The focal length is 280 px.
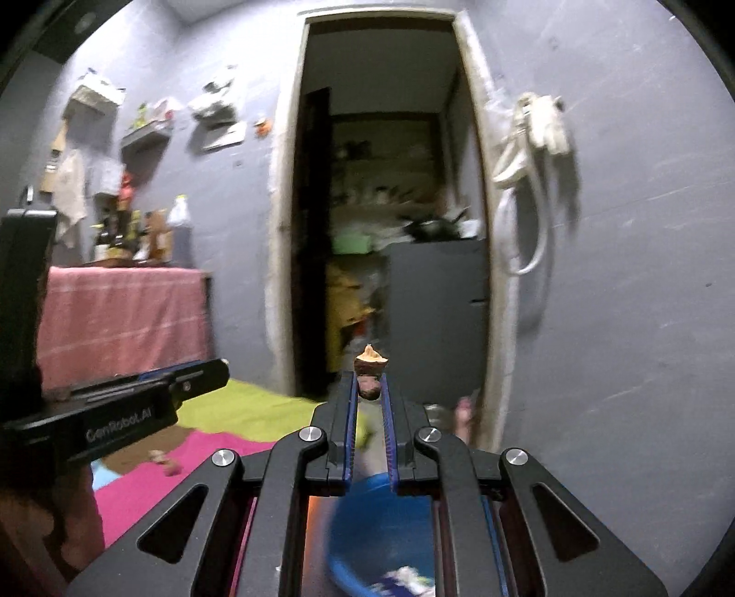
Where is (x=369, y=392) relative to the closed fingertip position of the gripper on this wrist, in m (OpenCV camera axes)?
(0.001, 0.001, -0.012)

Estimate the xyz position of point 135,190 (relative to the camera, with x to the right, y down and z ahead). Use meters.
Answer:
(-0.968, -0.489, 0.819)

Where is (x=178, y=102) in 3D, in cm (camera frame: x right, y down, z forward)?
(-80.7, -88.6, 77.8)

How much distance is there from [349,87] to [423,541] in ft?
7.510

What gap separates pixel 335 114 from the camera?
1.901 meters

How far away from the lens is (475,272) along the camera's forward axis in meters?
1.145

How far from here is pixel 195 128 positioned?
0.787 m

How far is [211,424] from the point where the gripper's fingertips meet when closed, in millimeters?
313

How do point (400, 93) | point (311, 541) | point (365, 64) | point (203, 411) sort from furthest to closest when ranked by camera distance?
point (400, 93), point (365, 64), point (203, 411), point (311, 541)

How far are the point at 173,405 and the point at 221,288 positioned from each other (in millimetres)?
842

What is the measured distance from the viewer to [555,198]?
2.014ft

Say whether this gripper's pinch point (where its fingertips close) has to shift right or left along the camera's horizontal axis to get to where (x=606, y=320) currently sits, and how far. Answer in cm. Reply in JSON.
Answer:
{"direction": "right", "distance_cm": 51.8}

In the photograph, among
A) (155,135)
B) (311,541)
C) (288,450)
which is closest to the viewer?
(288,450)

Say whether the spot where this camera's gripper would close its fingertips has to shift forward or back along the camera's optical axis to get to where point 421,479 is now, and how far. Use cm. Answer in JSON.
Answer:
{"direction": "back", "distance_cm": 6.6}

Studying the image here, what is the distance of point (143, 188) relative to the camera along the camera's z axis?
818 mm

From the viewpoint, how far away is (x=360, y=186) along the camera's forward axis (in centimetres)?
200.5

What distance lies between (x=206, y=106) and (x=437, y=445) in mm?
1126

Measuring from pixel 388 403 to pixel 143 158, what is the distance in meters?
1.375

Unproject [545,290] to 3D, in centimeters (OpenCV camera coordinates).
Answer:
(54.0, -4.5, 71.8)

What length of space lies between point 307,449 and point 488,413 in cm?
94.1

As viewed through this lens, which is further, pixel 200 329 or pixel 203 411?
pixel 200 329

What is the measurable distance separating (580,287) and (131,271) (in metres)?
1.050

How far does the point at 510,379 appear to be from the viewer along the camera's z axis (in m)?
0.792

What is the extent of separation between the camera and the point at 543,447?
2.104ft

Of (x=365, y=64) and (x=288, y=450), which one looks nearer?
(x=288, y=450)

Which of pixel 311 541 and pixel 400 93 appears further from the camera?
pixel 400 93

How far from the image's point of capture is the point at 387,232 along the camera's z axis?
202.3cm
